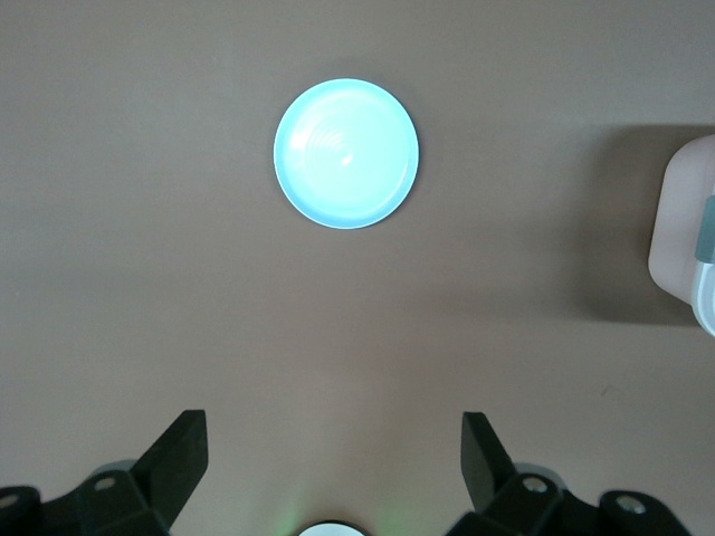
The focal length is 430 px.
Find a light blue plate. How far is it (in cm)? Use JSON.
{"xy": [346, 150], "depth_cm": 56.5}
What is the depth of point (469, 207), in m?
0.572
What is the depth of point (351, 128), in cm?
55.9
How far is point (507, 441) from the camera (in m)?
0.640
